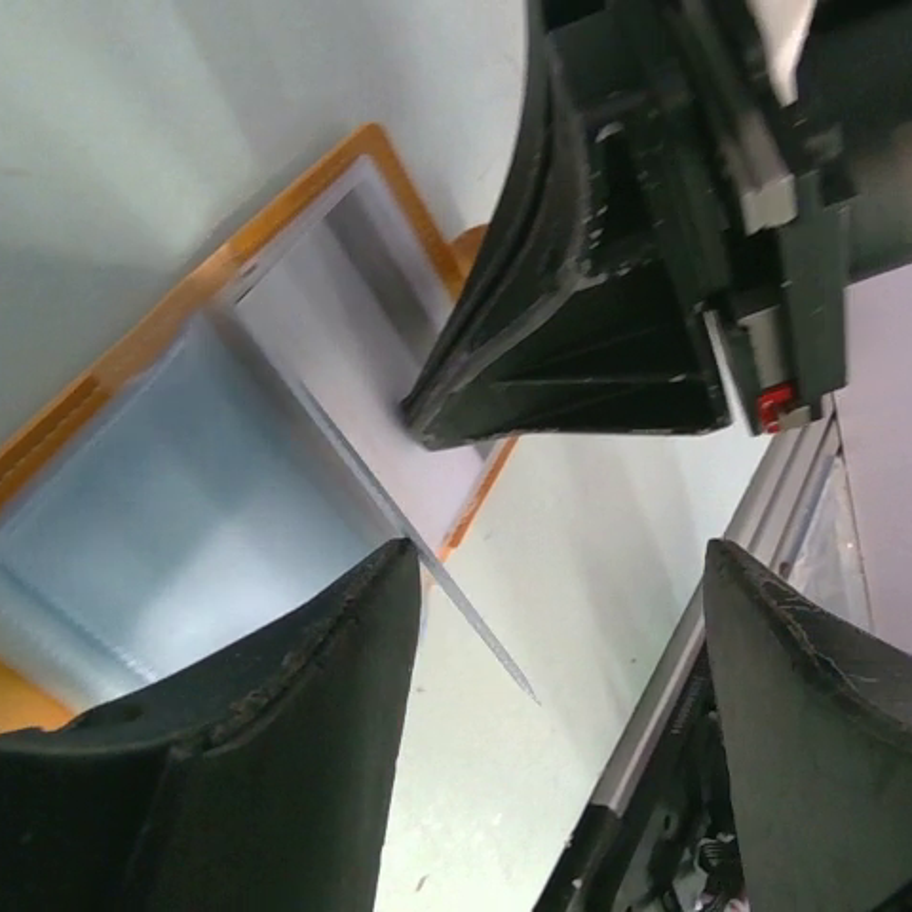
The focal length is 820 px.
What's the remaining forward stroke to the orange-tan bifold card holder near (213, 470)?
0.02 metres.
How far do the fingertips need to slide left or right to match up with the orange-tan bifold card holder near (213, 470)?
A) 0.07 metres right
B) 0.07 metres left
B
